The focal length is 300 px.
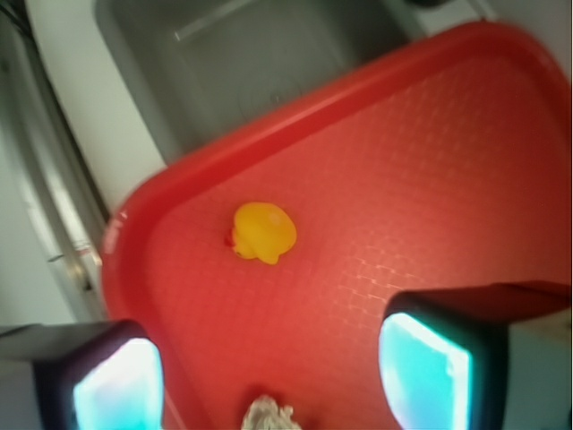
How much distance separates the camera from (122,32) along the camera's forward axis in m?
0.178

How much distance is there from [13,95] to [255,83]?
0.513ft

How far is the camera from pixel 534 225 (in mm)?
157

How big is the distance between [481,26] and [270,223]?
0.169 metres

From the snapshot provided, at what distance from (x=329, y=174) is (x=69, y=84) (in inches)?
6.80

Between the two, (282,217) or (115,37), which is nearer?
(282,217)

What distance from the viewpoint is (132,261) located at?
15.8 centimetres

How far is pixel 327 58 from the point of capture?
172 millimetres

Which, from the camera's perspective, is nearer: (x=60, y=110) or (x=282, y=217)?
(x=282, y=217)

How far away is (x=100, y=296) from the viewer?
158 mm

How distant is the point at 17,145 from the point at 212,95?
0.126m

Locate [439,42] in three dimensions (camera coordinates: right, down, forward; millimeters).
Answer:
(95, -101, 159)

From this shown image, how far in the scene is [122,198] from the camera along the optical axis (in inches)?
6.80

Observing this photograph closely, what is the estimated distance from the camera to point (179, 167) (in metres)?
0.156

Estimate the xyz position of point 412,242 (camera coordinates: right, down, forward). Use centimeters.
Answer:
(7.7, 1.3, 16.0)

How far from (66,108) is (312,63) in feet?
0.508

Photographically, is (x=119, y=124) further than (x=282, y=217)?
Yes

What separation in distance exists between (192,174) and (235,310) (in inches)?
3.04

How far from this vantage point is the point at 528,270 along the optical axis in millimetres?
156

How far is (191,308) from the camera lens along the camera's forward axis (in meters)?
0.162

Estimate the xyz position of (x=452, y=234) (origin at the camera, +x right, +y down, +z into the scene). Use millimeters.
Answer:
(99, 8, 159)
